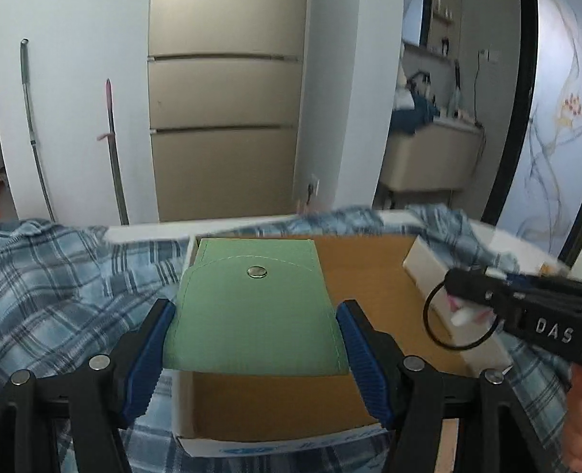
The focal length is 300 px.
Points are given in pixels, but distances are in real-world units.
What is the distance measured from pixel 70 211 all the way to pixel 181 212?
0.846 m

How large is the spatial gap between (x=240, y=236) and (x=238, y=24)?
793 mm

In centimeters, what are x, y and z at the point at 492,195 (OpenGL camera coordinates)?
(141.0, 26.7, -167.9)

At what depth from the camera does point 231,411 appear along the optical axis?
0.160m

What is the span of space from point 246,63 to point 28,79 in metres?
1.134

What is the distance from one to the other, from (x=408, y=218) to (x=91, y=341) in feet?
1.485

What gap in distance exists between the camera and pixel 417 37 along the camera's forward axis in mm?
1481

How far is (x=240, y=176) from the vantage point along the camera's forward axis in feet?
3.425

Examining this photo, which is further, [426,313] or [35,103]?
[35,103]

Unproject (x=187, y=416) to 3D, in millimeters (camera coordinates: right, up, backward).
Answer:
(-50, -94, -124)

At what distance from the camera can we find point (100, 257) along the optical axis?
265 mm

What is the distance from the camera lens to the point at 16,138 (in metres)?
0.943

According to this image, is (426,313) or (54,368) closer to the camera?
(54,368)

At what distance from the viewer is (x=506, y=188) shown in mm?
1567

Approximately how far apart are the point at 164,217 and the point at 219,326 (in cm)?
101.3

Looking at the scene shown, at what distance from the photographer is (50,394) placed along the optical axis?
51 mm

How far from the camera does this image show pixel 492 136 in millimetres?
1559

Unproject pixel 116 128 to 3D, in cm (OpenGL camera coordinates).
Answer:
(-83.8, 52.8, -118.1)

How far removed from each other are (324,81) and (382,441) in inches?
55.53

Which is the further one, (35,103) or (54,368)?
(35,103)

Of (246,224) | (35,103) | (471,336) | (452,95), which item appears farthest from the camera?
(452,95)

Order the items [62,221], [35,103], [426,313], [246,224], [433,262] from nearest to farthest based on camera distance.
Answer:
[426,313]
[433,262]
[246,224]
[35,103]
[62,221]

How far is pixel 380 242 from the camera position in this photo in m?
0.300
